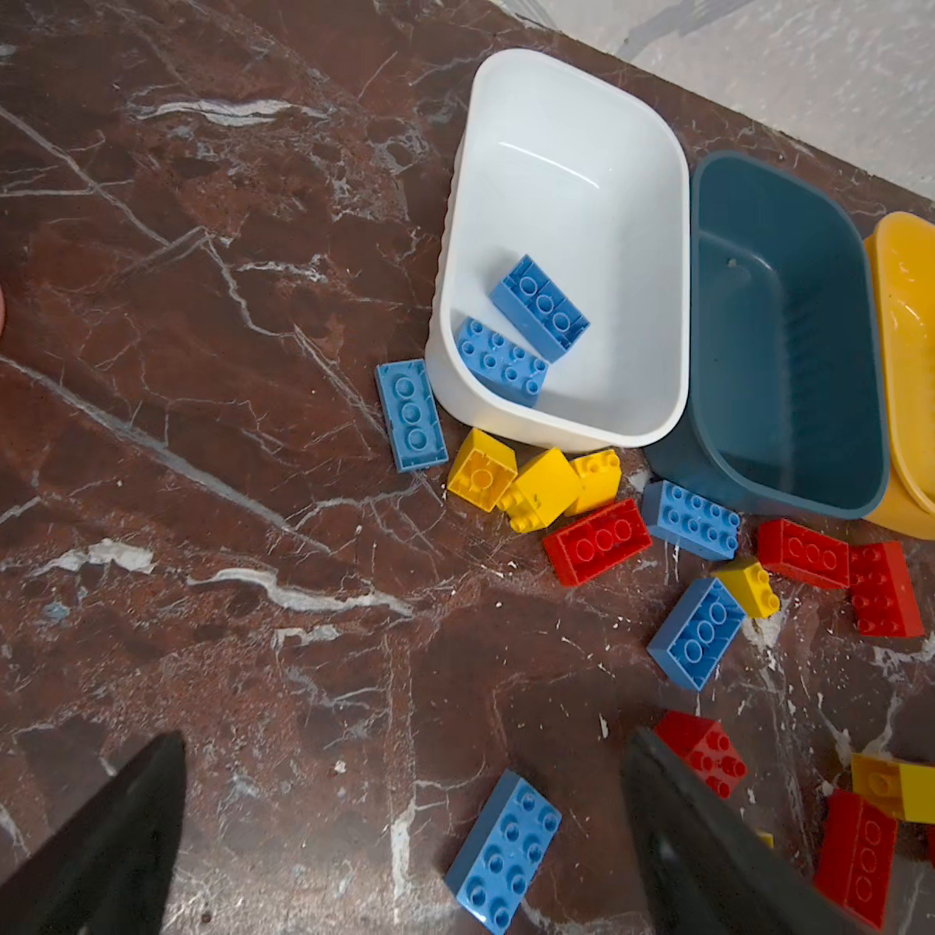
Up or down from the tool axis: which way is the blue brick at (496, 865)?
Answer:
down
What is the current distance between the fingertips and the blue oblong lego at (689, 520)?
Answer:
32.4 centimeters
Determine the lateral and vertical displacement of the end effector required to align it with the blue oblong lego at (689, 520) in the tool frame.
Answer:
19.5 centimeters to the right; 10.3 centimeters down
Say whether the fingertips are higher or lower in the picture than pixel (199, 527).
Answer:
lower
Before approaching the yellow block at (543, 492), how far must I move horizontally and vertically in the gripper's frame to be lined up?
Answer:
8.6 centimeters to the right; 6.8 centimeters down
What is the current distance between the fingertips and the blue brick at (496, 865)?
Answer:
23.4 centimeters
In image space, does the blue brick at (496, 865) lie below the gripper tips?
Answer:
yes
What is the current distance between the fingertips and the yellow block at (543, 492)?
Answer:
23.9 centimeters
